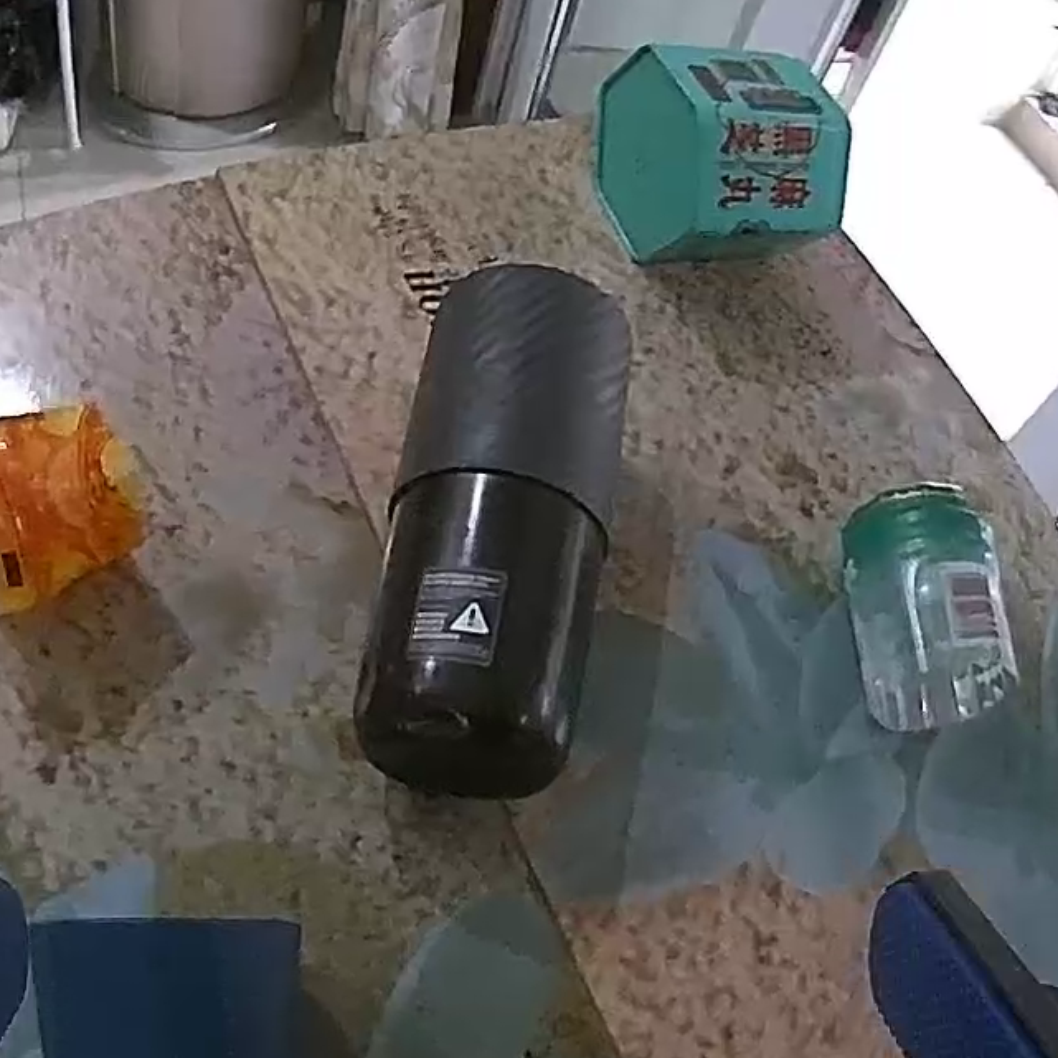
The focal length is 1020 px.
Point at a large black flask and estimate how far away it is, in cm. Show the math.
Location: (504, 533)
Opposite edges: (388, 511), (608, 552)
Size in pixels = sqrt((608 - 388)**2 + (552 - 511)**2) = 224 px
Physical size ~ 7.0 cm
Depth = focal length * physical size / size in pixels = 1020 * 7.0 / 224 = 31.9 cm
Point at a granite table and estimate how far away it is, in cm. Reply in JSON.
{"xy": [190, 682], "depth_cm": 33.0}
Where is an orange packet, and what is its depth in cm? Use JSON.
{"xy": [42, 509], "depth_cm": 28.9}
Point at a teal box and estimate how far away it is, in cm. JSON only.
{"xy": [727, 154], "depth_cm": 39.7}
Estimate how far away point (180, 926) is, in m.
0.23
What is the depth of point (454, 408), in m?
0.32
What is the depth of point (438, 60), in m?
1.45
